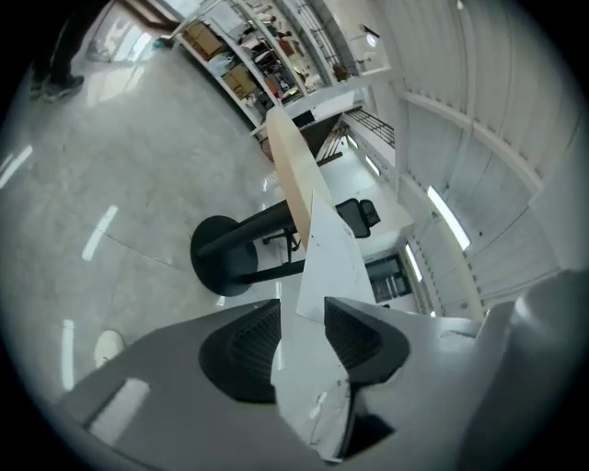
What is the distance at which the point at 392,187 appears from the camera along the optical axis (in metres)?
4.285

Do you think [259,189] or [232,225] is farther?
[259,189]

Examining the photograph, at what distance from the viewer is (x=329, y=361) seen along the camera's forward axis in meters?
1.734

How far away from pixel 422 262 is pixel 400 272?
4.493 feet

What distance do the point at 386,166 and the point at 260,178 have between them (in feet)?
15.213

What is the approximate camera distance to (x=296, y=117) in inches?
123.09

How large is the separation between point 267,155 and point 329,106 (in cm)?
342.4

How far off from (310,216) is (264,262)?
3.755 ft

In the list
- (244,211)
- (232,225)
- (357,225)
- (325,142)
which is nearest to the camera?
(232,225)

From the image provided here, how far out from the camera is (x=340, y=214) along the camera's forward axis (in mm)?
1586

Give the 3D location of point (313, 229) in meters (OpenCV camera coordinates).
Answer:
(0.020, -0.005, 0.180)

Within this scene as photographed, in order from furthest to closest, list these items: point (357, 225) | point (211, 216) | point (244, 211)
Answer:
point (357, 225), point (244, 211), point (211, 216)

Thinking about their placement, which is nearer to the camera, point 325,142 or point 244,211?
point 244,211

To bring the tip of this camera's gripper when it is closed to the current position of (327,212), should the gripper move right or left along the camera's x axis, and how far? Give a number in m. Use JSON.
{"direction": "right", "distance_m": 0.049}

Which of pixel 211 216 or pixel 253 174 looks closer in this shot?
pixel 211 216

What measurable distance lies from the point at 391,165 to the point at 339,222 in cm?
462.0

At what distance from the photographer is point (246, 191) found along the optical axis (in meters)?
1.334

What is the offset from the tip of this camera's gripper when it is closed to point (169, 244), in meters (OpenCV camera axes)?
(-0.664, 0.001, 0.454)

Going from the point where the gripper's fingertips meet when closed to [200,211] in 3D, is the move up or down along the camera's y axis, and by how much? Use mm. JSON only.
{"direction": "up", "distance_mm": 201}

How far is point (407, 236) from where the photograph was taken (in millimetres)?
4124

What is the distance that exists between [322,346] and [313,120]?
5.082m

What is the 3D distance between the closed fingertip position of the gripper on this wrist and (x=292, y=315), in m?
1.491

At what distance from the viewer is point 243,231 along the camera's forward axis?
20.89 inches

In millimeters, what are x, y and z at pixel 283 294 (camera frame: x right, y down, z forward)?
(-144, 629, 1354)

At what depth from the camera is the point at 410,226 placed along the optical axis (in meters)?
3.699

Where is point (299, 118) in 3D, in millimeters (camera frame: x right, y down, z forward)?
(44, -3156, 3152)

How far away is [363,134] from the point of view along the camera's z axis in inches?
177.41
